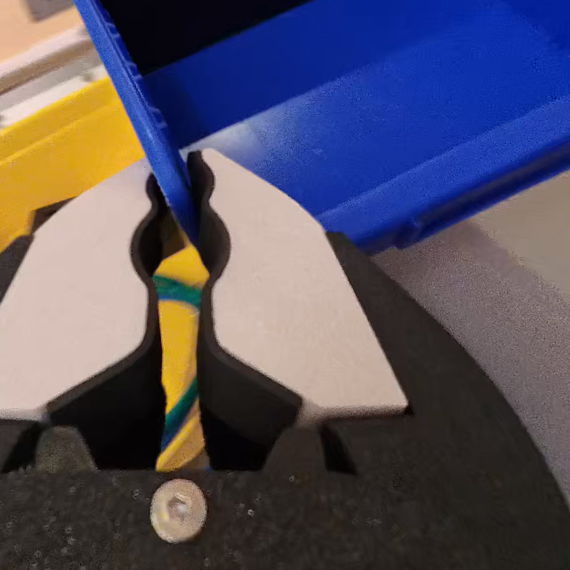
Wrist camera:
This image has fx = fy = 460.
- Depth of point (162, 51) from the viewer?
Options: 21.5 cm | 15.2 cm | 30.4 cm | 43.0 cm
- 21.5 cm
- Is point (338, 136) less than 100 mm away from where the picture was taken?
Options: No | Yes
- No
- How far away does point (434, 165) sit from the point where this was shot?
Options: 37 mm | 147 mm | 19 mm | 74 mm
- 147 mm
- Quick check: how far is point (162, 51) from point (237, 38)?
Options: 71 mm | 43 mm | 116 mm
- 43 mm
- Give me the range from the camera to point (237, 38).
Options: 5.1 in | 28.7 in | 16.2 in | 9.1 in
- 9.1 in
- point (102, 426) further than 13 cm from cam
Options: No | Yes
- No
